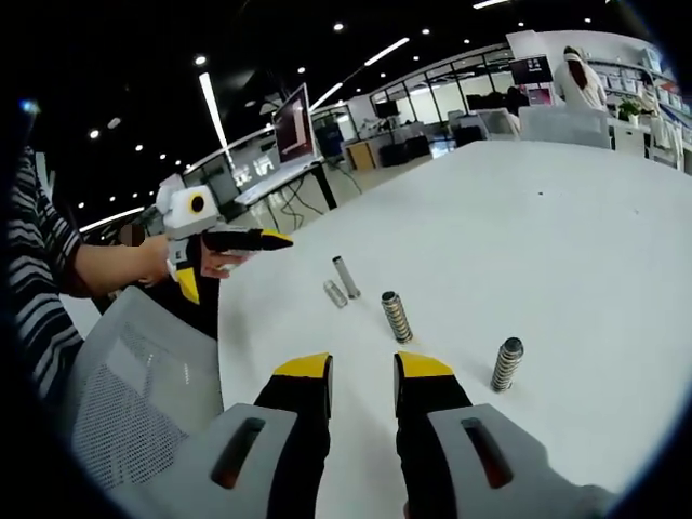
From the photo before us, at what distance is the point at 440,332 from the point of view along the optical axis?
192 mm

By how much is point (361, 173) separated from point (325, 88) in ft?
8.20

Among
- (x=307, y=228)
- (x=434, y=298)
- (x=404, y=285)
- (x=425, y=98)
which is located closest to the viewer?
(x=434, y=298)

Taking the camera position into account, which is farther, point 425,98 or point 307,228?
point 425,98

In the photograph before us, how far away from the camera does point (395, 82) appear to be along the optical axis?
14.722 ft

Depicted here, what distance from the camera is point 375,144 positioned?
4628mm

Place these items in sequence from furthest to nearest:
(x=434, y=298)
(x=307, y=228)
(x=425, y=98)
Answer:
(x=425, y=98) > (x=307, y=228) > (x=434, y=298)

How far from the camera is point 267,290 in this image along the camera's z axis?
388mm

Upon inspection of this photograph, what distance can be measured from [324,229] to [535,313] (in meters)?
0.47

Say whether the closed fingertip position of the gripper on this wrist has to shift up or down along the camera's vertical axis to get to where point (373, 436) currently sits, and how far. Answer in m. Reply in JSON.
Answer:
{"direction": "down", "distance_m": 0.070}

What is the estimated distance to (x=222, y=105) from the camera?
124.57 inches

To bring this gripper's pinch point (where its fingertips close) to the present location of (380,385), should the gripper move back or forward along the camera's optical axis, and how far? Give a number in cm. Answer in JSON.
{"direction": "forward", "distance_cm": 4.4}

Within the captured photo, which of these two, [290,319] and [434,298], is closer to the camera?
[434,298]

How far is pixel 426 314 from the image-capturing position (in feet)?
0.72

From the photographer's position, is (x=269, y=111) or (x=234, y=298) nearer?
(x=234, y=298)

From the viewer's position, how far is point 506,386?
118 millimetres

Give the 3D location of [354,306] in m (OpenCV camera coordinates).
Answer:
(-0.001, 0.059, 0.271)

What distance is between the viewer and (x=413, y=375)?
79 millimetres

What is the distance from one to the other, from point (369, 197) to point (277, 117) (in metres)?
0.52

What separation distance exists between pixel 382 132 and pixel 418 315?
17.686 feet

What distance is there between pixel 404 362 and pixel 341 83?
6.17 metres

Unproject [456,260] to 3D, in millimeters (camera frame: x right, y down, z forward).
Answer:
(128, 4, 270)

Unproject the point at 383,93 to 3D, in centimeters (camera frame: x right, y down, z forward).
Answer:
(72.5, -422.9, 480.4)

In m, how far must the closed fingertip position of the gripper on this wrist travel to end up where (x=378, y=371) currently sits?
0.07

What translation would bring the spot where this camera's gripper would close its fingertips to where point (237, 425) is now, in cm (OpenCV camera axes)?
(-4.0, -1.0, -7.6)

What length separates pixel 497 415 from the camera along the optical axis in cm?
4.6
